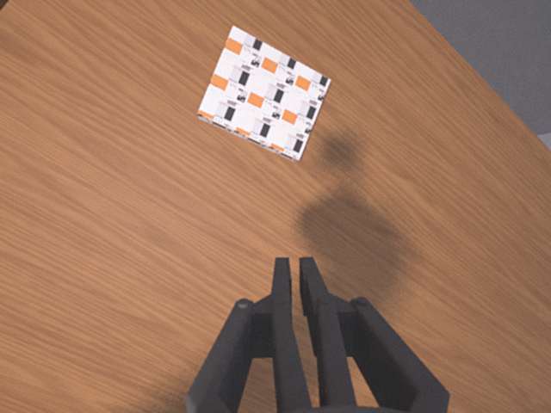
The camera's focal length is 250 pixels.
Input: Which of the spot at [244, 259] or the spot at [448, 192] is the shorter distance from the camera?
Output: The spot at [244, 259]
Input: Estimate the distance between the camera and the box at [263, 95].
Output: 355 mm
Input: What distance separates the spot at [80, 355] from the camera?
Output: 348 mm
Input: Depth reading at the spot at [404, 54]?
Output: 428 mm
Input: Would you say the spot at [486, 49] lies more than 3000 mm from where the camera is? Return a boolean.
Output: False
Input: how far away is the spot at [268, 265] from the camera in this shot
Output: 399 mm
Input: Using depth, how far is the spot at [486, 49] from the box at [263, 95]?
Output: 1702 mm
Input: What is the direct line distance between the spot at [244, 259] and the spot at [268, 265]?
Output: 41 mm
